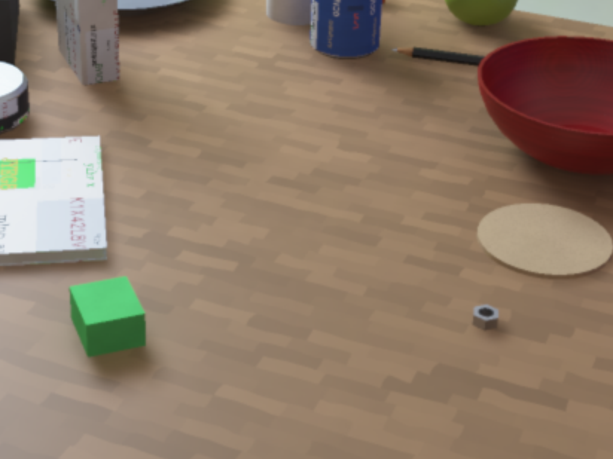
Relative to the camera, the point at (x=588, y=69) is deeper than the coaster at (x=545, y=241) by 18 centimeters.
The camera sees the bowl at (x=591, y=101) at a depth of 116 centimeters.
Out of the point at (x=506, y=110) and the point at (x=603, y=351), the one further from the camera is the point at (x=506, y=110).
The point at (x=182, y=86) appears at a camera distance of 119 centimeters.
